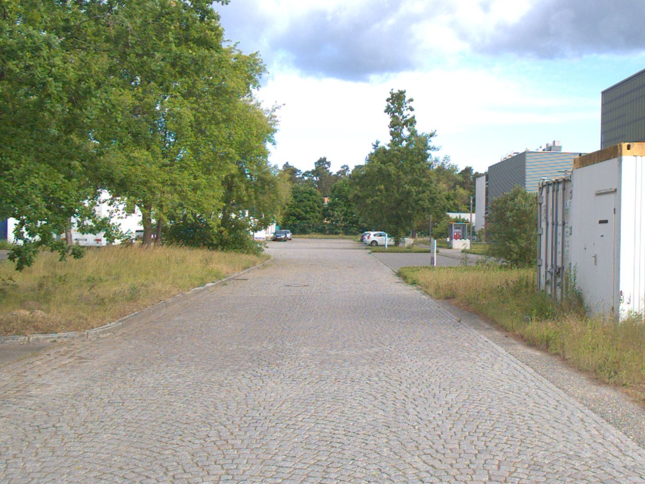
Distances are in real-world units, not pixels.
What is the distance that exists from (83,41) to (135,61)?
0.78m

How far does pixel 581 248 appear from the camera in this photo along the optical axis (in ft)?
41.6

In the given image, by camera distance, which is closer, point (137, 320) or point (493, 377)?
point (493, 377)

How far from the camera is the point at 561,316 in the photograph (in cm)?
1200

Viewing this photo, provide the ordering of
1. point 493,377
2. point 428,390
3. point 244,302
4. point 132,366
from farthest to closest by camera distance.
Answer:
point 244,302
point 132,366
point 493,377
point 428,390

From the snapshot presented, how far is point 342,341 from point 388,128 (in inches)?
2333

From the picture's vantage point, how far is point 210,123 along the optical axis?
96.6 feet

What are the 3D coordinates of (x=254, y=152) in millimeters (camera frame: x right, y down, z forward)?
(-2817, -3584, 31003)

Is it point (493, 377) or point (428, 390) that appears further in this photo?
point (493, 377)

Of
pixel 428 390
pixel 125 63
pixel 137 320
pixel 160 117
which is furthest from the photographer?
pixel 160 117

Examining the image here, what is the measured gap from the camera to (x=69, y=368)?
30.1ft

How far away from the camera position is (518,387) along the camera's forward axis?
7.46 metres

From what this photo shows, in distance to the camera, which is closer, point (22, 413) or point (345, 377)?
point (22, 413)

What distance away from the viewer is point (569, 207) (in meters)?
13.6

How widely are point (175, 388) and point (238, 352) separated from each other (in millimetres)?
2267

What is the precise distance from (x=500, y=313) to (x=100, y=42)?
315 inches

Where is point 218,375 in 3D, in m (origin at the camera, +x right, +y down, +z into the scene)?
(-1.17, 1.43, 8.42)

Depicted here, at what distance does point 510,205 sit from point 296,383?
21.4 metres

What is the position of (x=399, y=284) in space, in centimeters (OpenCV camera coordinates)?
(262, 139, 2508)

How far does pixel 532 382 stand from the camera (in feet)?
25.7

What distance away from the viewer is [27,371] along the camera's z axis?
8939 mm

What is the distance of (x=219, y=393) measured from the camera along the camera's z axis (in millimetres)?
7417

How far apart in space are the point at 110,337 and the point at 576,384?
23.7ft
